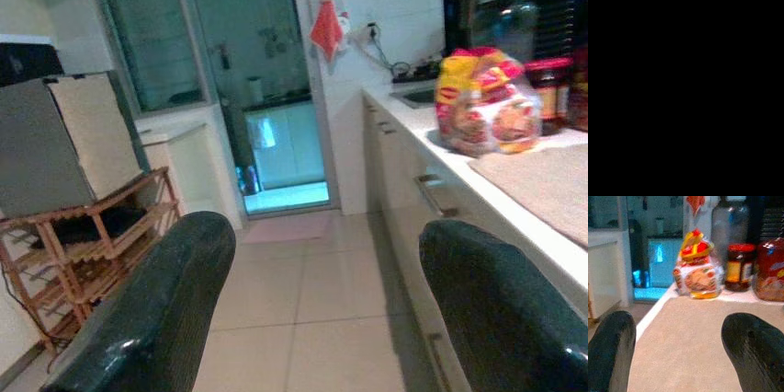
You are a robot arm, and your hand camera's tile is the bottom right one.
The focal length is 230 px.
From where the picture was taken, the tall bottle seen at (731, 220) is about 0.570 meters away.
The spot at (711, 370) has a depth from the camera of 0.268 meters.
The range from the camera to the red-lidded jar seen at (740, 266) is 0.534 meters.
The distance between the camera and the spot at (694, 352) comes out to 0.306 meters.
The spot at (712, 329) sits 0.374 meters from the camera.
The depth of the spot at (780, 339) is 0.075 meters.
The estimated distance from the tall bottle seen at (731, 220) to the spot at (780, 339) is 0.536 meters.
